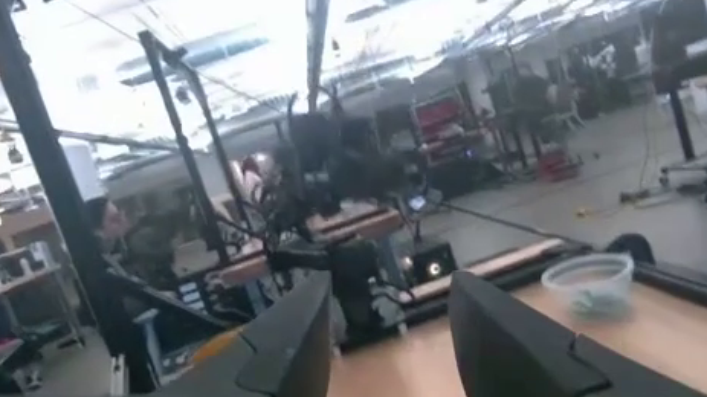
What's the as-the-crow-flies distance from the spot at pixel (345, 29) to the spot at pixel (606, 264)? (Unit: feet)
17.0
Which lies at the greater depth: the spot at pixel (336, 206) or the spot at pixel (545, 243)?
spot at pixel (545, 243)
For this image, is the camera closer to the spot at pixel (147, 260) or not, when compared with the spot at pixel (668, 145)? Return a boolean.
true
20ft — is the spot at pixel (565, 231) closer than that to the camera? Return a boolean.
true
